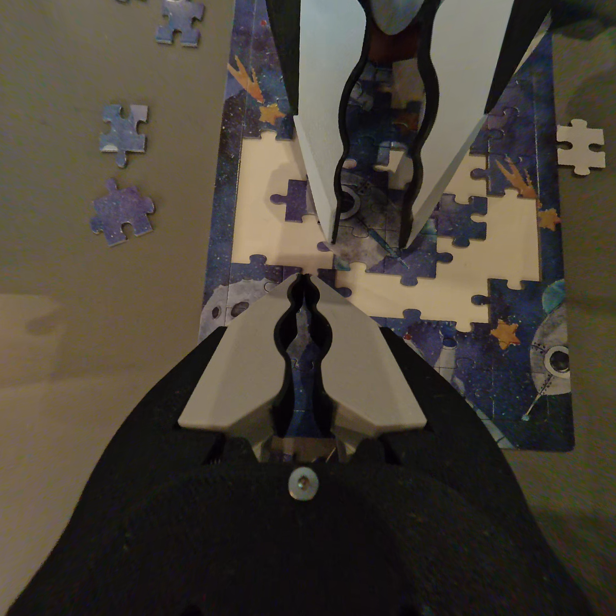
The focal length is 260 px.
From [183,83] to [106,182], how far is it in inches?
3.19

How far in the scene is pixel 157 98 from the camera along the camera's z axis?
0.542ft

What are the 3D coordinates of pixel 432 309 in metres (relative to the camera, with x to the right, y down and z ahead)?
(0.075, 0.001, 0.155)

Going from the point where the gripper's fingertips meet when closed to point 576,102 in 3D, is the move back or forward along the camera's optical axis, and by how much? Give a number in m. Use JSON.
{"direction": "forward", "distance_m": 0.019}

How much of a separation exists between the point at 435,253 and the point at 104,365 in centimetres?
20.4

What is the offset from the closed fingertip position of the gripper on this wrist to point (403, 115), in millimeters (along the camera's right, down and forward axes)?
(62, -111, 15)

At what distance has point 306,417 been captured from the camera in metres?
0.145

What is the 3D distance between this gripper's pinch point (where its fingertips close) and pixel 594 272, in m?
0.177

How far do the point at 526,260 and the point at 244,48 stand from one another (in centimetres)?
22.7

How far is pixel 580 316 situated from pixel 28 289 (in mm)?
326

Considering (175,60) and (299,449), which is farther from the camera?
(175,60)

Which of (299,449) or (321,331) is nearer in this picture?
(321,331)

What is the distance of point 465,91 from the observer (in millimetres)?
100

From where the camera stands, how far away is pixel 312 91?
107 millimetres

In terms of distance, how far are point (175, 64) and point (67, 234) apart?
0.129 metres

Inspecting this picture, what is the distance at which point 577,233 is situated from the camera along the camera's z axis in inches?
6.37

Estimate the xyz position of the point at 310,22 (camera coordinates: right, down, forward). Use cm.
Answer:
(0.1, -10.5, 9.5)

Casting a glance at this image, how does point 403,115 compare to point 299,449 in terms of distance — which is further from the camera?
point 403,115

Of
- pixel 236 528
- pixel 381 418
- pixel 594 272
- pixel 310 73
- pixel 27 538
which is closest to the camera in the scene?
pixel 236 528

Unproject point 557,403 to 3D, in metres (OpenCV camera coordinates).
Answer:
(0.144, 0.055, 0.149)

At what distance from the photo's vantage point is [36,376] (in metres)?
0.144

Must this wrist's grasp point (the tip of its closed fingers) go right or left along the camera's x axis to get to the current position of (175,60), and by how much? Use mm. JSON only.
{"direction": "left", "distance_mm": 86}

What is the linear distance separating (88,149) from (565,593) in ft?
0.842

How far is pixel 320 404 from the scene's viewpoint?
0.079m

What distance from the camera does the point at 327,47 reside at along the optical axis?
9.9 cm

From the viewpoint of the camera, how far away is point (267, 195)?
6.30 inches

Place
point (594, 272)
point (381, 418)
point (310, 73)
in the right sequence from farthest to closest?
1. point (594, 272)
2. point (310, 73)
3. point (381, 418)
